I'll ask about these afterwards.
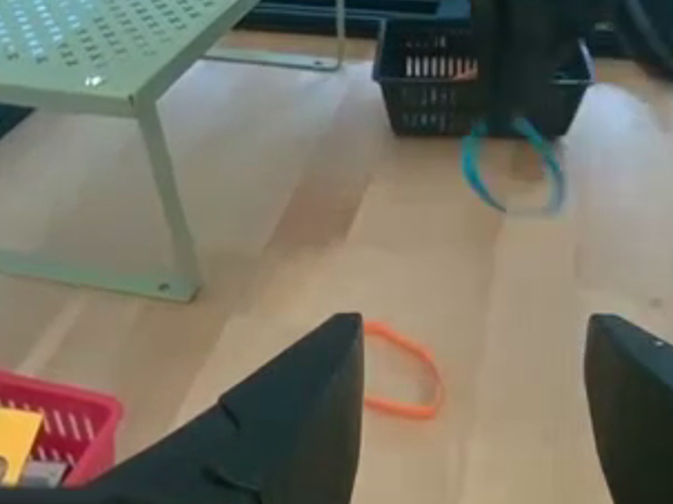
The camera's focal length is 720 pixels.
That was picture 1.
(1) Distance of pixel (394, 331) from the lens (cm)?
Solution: 38.7cm
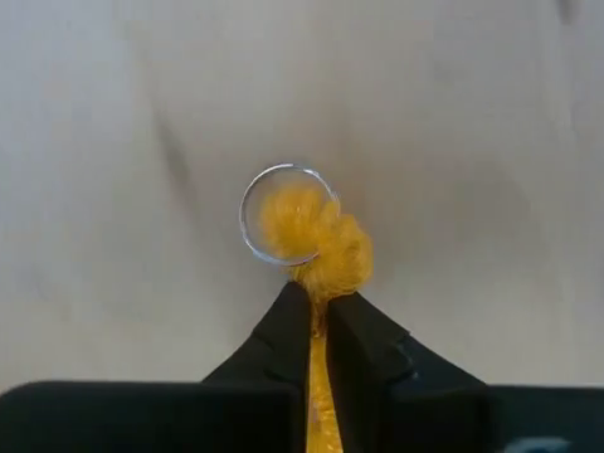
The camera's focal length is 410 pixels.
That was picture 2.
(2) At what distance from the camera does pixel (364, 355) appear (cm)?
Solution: 6.8cm
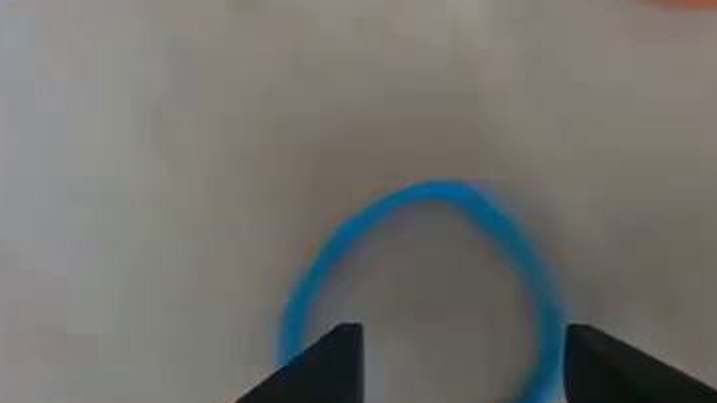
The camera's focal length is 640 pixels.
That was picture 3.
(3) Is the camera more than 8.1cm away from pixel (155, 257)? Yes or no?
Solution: Yes
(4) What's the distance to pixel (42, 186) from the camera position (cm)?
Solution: 11.8cm
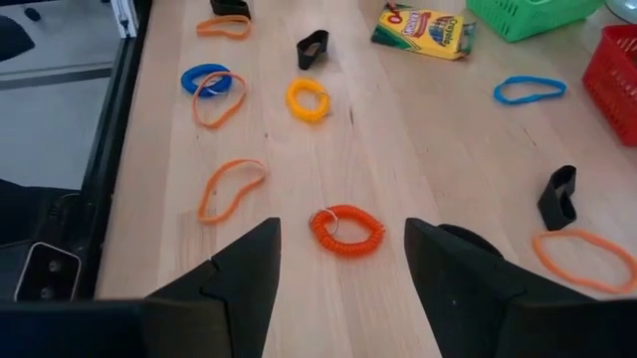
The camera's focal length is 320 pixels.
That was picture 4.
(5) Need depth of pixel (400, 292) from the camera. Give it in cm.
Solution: 24.0cm
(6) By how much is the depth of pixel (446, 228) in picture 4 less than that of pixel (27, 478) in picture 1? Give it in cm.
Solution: 4.4cm
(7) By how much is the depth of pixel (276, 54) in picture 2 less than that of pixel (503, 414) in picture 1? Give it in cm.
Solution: 25.1cm
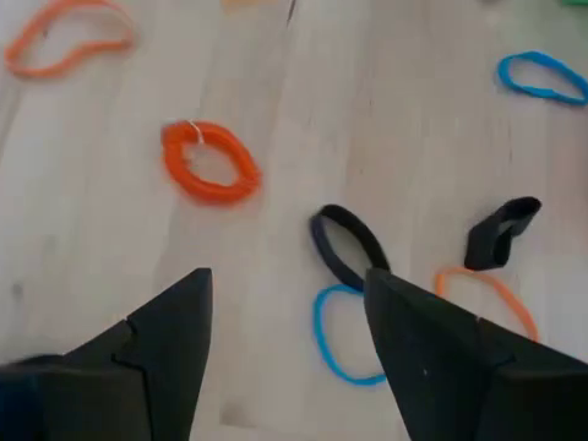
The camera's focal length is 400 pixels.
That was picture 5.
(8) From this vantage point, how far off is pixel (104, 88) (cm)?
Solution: 21.7cm
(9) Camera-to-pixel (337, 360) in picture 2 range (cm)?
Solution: 8.5cm
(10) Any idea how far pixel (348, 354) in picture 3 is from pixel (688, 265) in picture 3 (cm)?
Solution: 6.5cm
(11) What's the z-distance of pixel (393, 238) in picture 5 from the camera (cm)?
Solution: 24.3cm
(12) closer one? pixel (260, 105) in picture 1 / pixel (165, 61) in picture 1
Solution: Pixel (165, 61) in picture 1
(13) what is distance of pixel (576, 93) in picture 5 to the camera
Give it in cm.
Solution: 31.0cm
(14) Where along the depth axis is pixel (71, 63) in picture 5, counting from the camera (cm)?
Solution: 21.5cm
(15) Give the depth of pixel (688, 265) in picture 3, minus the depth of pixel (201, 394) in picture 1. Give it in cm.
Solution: -25.6cm
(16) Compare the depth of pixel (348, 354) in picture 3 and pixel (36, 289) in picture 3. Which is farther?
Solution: Pixel (36, 289) in picture 3
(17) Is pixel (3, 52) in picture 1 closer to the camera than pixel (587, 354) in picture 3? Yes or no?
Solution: No
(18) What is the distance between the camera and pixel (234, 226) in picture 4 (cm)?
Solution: 27.3cm
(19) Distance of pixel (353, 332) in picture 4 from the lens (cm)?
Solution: 22.7cm
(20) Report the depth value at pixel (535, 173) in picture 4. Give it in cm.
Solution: 28.9cm
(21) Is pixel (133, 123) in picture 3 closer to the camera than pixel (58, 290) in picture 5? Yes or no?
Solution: Yes
